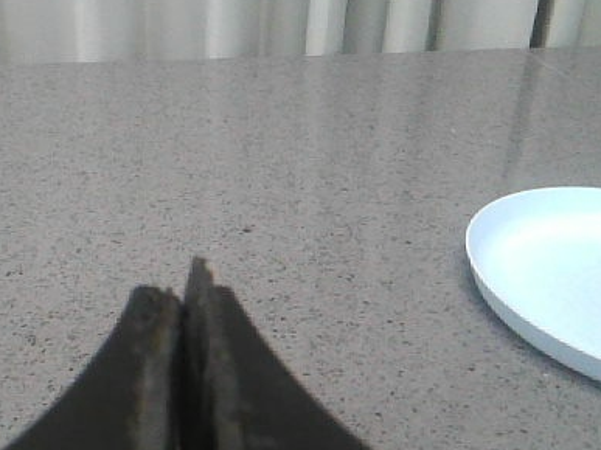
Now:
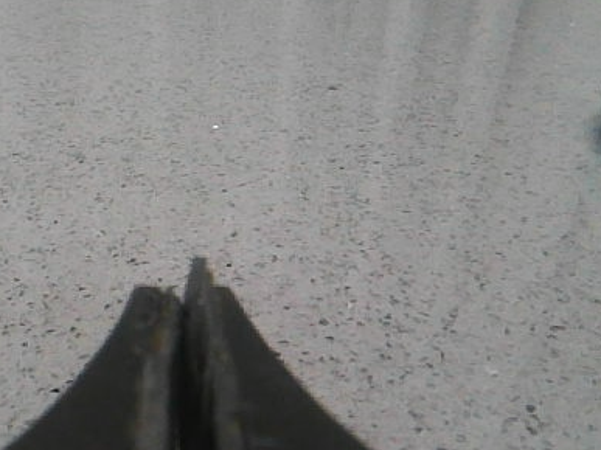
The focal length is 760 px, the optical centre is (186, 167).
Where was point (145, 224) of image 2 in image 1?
hidden
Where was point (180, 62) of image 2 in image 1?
[114, 207]
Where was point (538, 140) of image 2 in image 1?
[417, 279]
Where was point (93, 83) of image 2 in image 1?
[37, 241]
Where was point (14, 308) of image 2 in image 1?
out of view
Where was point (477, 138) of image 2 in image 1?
[367, 281]
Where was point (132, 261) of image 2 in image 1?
out of view
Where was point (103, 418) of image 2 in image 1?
on the gripper
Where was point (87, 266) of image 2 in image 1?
out of view
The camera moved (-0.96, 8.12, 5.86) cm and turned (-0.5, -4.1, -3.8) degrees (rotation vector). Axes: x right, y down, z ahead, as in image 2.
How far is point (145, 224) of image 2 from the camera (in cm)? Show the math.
Match in image 1: hidden, so can't triangulate
Depth by eye ~ 28.1 cm
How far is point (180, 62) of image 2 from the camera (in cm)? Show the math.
Match in image 1: (114, 207)
Lens distortion: small
With the camera's turn undone = (114, 207) rotated by (0.5, 4.1, 3.8) degrees = (166, 197)
Parallax in y = 197 - 62 = 135 px
Pixels from centre = 197 - 167 = 30 px
Depth = (focal length * move down - pixels from centre * move ahead) / parallax = (760 * 8.12 - 30 * 5.86) / 135 = (6171.2 - 175.8) / 135 = 5995.4 / 135 = 44.4 cm
